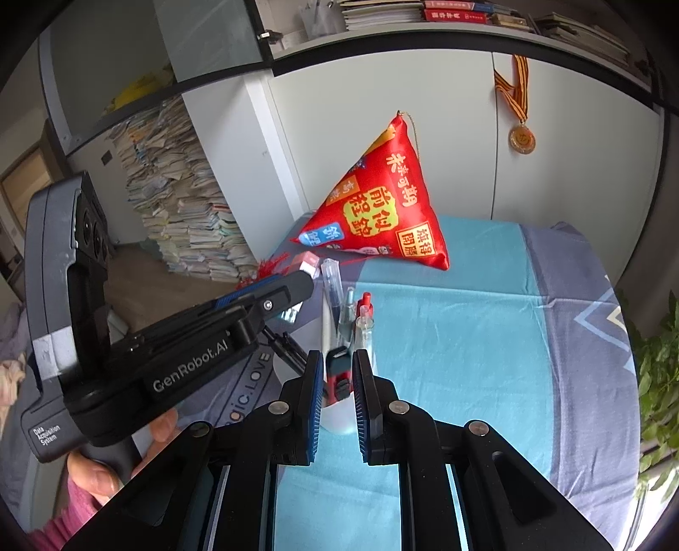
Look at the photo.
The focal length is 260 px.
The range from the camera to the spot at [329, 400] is 14.9 centimeters.
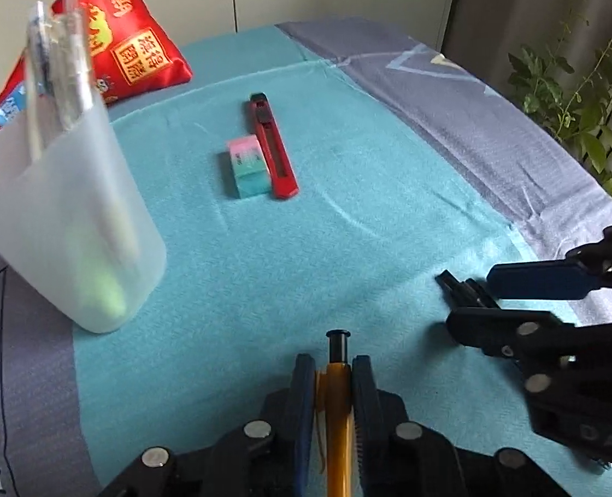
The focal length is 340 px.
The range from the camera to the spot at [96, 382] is 12.5 centimeters.
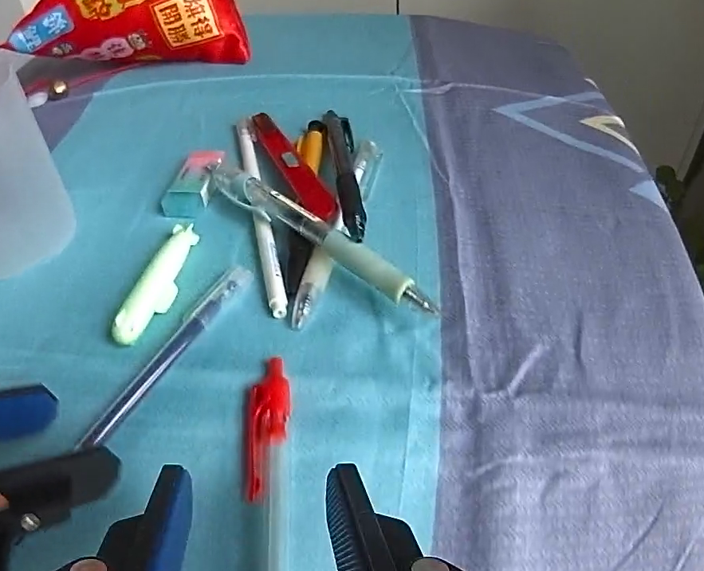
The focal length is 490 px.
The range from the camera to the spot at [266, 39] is 39.4 centimeters.
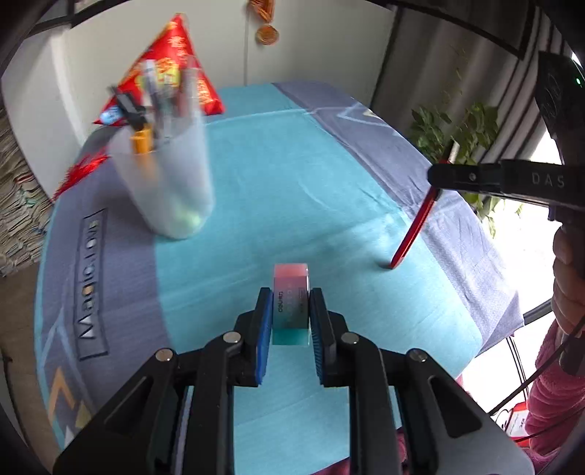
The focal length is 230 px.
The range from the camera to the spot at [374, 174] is 26.0 centimeters.
